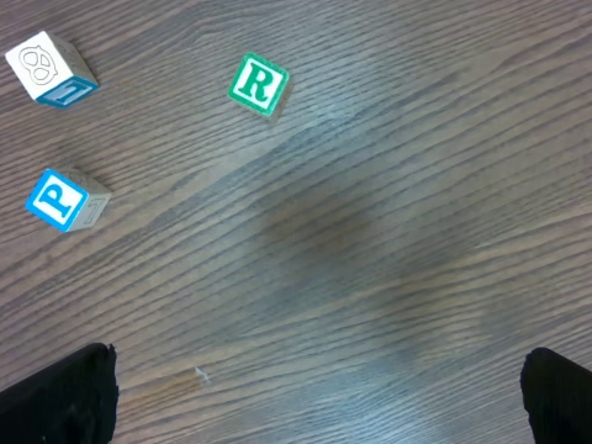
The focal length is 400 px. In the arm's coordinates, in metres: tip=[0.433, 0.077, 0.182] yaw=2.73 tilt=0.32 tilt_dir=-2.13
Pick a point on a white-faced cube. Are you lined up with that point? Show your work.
White-faced cube: pixel (45, 61)
Going straight down, the gripper lands at: (318, 239)
Error right in the image ≈ -0.162 m
Error up in the image ≈ 0.111 m
Image right, in the arm's axes = (cos(yaw), sin(yaw)) = (cos(2.73), sin(2.73)) = (-0.916, 0.400)
Image up, in the arm's axes = (-sin(yaw), cos(yaw)) = (-0.400, -0.916)
Move = error right × image right + error up × image up = -0.162 × (-0.916, 0.400) + 0.111 × (-0.400, -0.916) = (0.104, -0.166) m
Goal = tip + move = (0.433, 0.077) + (0.104, -0.166) = (0.537, -0.089) m
Distance to move = √(0.104² + (-0.166)²) = 0.196 m
Lined up (within 0.02 m)? 0.196 ≥ 0.02, so no
